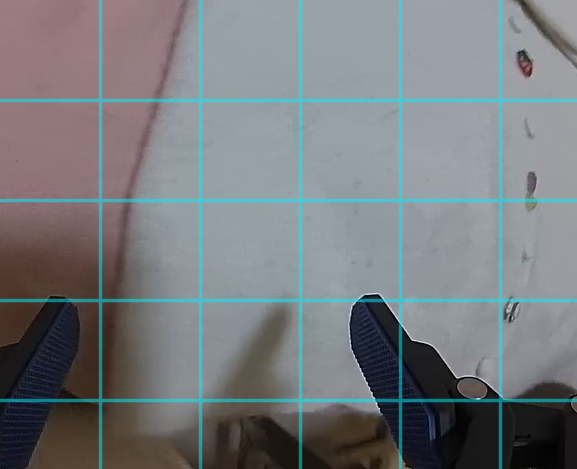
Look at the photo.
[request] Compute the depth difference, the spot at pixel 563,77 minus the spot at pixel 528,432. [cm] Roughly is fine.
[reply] about 25 cm
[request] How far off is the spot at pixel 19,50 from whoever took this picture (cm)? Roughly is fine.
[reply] about 11 cm
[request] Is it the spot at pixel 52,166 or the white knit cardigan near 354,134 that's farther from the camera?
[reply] the white knit cardigan near 354,134
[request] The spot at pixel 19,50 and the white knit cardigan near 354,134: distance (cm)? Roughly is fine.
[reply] about 14 cm
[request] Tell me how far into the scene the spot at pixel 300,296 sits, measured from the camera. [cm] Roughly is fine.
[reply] about 16 cm
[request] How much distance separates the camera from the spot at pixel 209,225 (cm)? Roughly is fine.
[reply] about 14 cm
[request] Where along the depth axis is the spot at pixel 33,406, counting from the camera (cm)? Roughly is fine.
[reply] about 7 cm
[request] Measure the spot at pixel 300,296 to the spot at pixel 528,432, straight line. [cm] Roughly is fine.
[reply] about 11 cm
